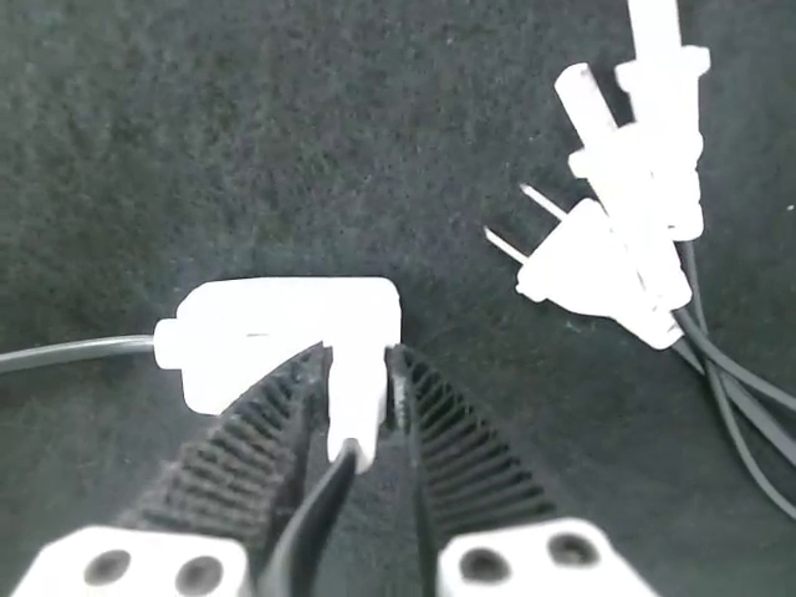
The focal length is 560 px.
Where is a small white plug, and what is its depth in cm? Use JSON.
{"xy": [615, 158], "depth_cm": 10.9}
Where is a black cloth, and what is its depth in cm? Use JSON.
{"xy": [189, 143], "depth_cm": 12.5}
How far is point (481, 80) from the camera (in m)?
0.118
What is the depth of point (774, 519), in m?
0.152
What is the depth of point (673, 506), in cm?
15.2
